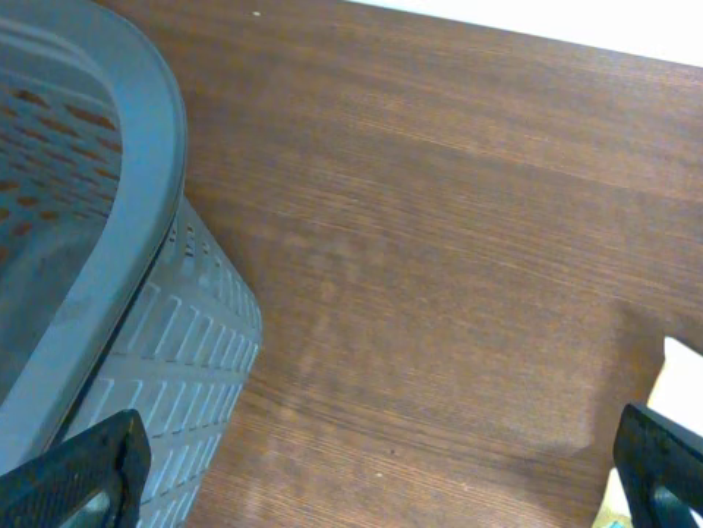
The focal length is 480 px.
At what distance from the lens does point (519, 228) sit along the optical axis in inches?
16.60

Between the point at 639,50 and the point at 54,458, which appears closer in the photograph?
the point at 54,458

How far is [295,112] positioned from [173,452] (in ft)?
1.12

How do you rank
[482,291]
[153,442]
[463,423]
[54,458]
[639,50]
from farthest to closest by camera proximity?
[639,50] → [482,291] → [463,423] → [153,442] → [54,458]

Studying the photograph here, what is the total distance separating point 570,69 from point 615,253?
0.646 feet

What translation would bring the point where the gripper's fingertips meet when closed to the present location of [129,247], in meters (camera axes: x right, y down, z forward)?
(-0.070, -0.039, 0.047)

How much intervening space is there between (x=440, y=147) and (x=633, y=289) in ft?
0.71

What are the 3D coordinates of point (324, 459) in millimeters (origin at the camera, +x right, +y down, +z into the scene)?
(-21, 157, 384)

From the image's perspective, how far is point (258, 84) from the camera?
0.51 metres

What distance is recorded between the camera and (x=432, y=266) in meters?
0.42

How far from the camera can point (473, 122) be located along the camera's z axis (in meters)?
0.46

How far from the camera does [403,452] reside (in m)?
0.38

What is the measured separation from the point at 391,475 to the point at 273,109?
0.36m

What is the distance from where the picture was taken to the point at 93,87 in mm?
182

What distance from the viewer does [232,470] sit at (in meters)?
0.39

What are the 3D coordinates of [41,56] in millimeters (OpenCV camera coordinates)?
(-111, -74, 178)

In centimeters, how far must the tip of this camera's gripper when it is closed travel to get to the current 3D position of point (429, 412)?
30.8

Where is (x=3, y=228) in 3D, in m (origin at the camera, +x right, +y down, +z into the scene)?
(-0.281, -0.029, 0.404)

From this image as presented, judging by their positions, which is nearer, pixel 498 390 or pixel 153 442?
pixel 153 442

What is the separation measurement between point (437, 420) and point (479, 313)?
0.316 feet

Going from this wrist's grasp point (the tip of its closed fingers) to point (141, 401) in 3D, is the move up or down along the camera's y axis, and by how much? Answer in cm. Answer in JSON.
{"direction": "down", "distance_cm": 2.4}

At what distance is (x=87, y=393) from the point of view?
14.2 cm

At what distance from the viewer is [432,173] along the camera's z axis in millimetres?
449

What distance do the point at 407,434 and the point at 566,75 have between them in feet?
1.24

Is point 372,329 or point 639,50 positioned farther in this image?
point 639,50

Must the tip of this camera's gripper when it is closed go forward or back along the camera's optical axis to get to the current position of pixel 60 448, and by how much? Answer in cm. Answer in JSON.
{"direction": "back", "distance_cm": 1.7}

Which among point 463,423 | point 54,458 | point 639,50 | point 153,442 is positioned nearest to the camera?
point 54,458
